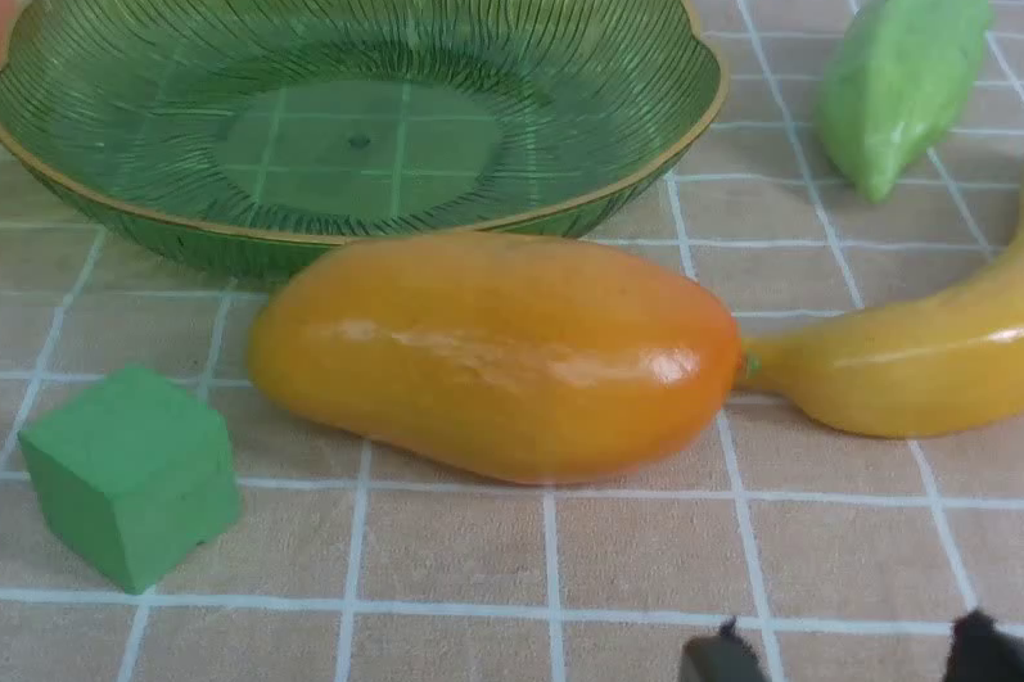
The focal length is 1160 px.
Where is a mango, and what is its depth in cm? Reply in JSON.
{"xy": [495, 349], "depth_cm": 26.9}
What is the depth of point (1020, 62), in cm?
47.9
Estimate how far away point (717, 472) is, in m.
0.30
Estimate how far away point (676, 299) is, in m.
0.28
